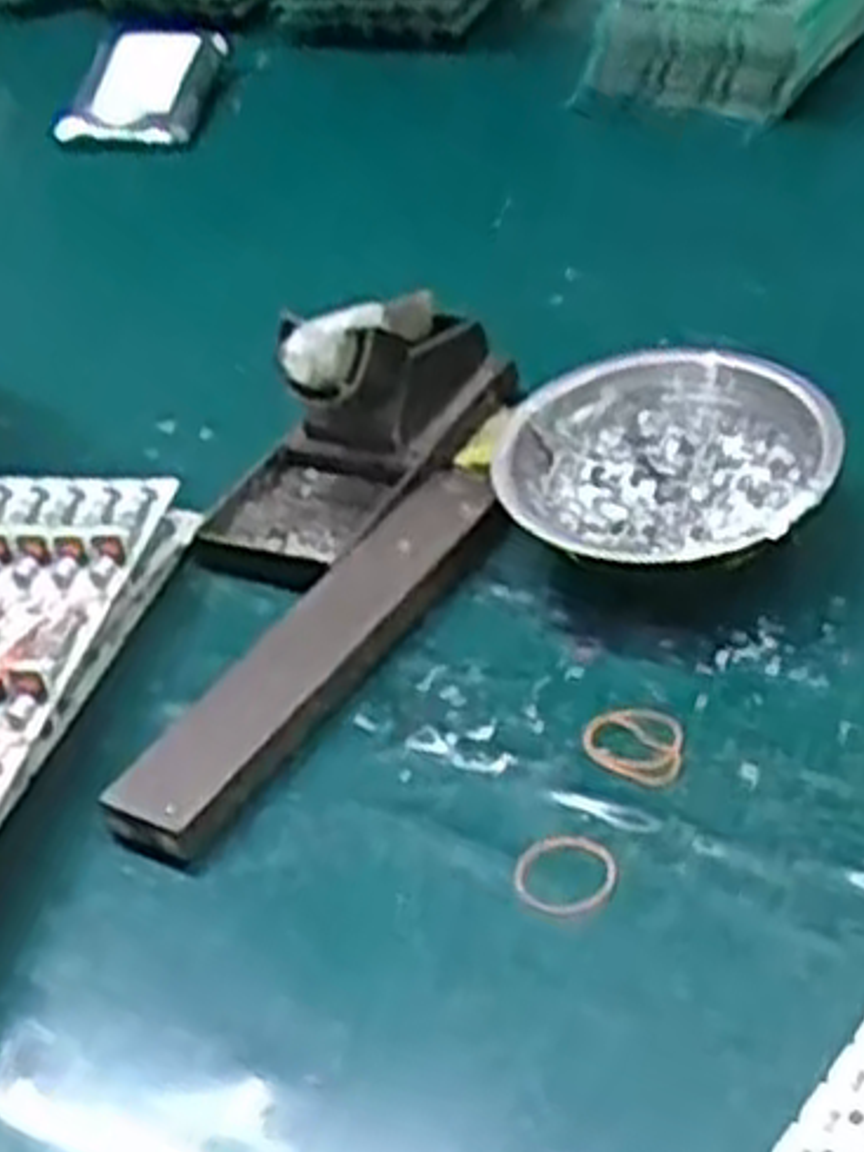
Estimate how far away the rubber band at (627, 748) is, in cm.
56.1
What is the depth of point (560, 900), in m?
0.52
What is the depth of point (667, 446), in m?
0.62
